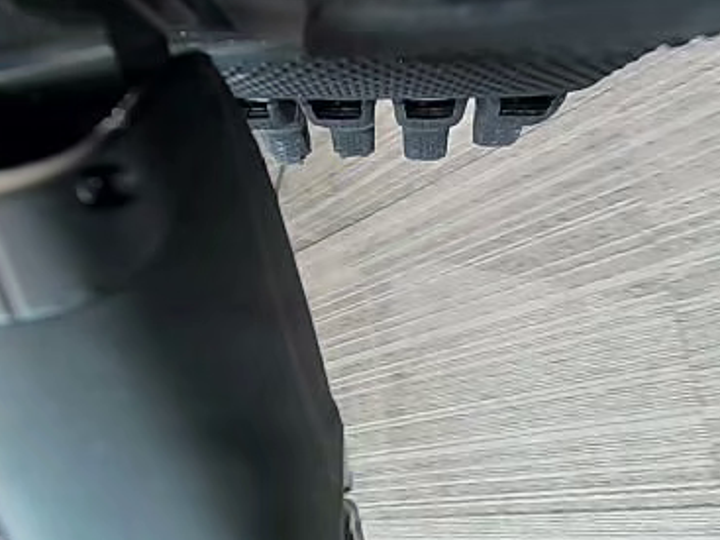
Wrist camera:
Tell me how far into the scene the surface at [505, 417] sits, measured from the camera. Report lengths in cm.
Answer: It's roughly 79.0 centimeters from the lens.
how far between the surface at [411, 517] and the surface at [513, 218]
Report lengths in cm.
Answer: Roughly 46.2 centimeters.
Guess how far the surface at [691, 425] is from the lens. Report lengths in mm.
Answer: That's 626 millimeters.
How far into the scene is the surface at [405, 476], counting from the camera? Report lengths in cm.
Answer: Close to 90.1 centimeters.
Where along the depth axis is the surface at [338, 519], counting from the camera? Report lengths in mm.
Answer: I'd estimate 74 millimeters.
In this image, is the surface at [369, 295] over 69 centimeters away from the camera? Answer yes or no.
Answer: yes
